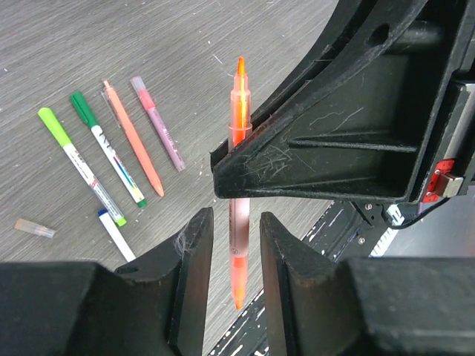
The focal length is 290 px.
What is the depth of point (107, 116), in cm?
32.3
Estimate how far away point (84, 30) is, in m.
0.324
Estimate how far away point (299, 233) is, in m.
0.409
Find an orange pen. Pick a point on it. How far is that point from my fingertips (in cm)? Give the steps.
Where the fingertips would meet: pixel (233, 212), depth ≈ 14.9 cm
Orange pen: pixel (130, 133), depth ≈ 32.4 cm
Ahead = object depth - fingertip depth = 32.4 - 14.9 = 17.5 cm
Right of the fingertips ≈ -11.7 cm
Down from the fingertips ≈ -6.9 cm
Straight-line distance = sqrt(ahead^2 + right^2 + down^2) = sqrt(17.5^2 + (-11.7)^2 + (-6.9)^2) = 22.2 cm
